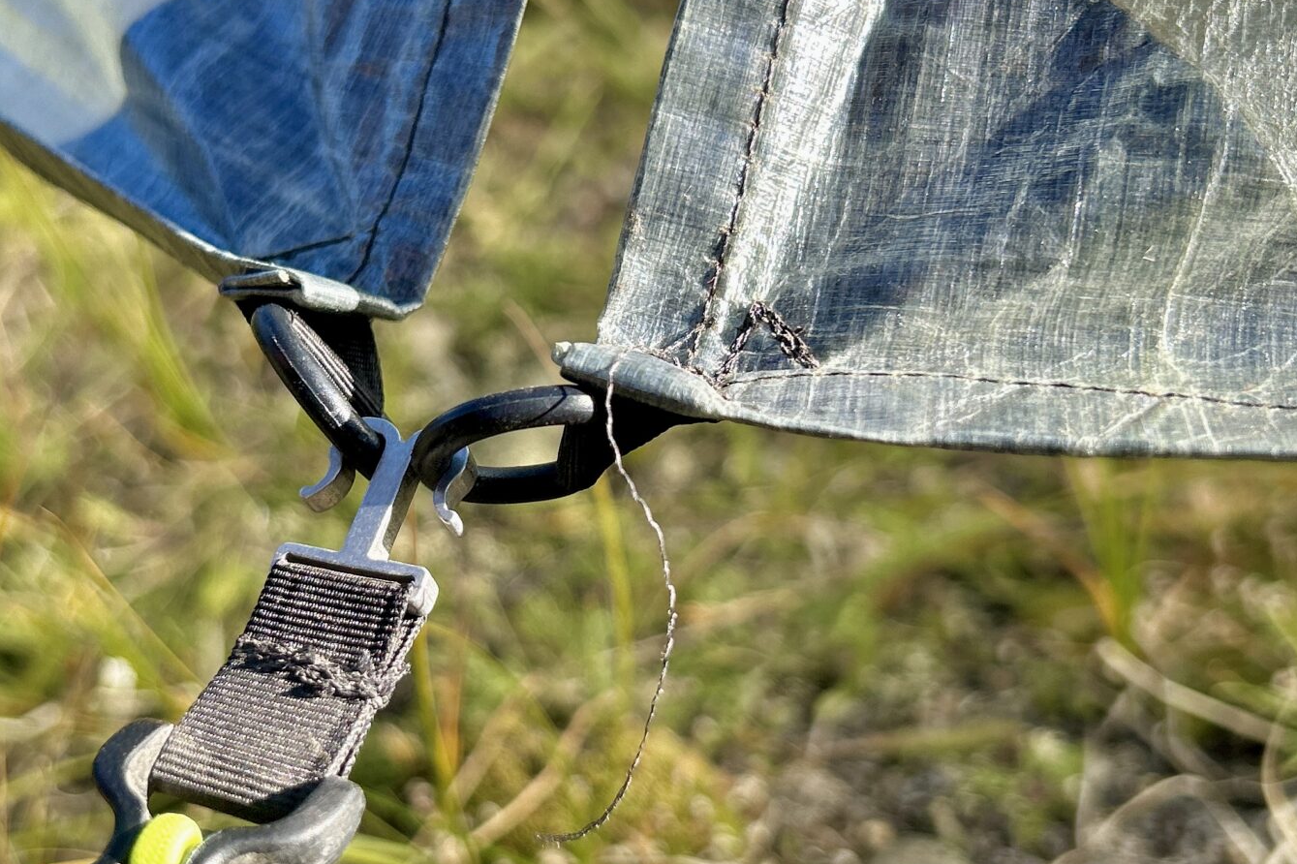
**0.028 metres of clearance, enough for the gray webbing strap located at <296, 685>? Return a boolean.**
True

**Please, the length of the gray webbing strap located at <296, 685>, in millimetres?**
I'd say 25 millimetres.

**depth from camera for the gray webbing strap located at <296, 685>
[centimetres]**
Somewhere near 17.5 centimetres.

